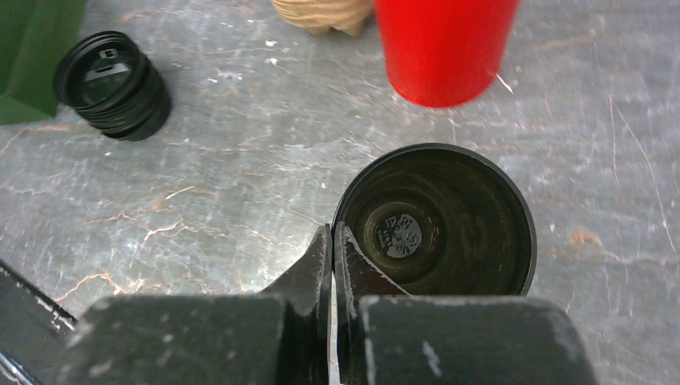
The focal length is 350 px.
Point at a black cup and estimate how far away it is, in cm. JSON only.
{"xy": [433, 210], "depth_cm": 19.7}
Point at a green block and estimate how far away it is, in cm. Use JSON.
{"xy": [38, 22], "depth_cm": 42.9}
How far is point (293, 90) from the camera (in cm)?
36.2
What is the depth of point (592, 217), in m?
0.262
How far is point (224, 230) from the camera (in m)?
0.336
